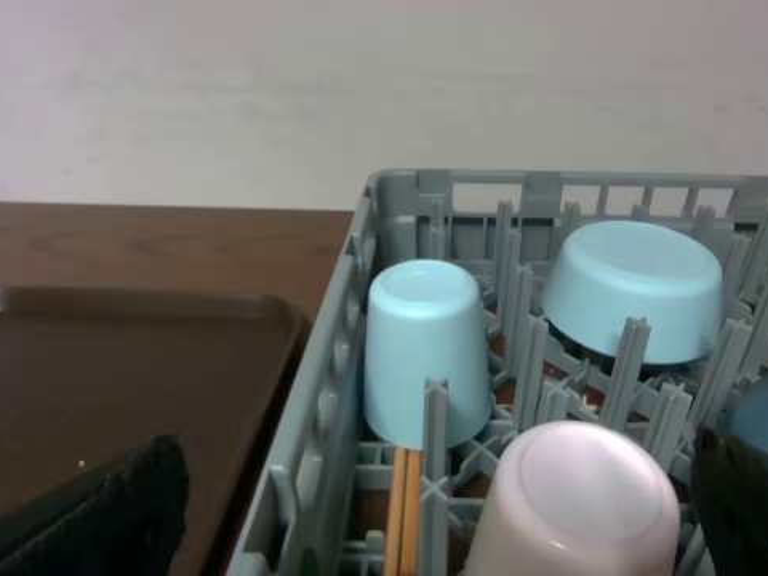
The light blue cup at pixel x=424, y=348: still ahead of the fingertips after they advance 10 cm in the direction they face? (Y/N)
Y.
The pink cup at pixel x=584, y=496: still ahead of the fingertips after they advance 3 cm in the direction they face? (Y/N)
Y.
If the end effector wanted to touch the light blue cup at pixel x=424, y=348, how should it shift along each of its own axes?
Left by 0.2 cm, down by 6.1 cm, forward by 14.6 cm.
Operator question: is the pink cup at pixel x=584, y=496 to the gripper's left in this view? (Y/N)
N.
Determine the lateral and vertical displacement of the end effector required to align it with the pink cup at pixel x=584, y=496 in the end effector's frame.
Right by 4.7 cm, down by 5.1 cm.
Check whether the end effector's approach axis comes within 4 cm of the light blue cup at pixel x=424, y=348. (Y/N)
N.
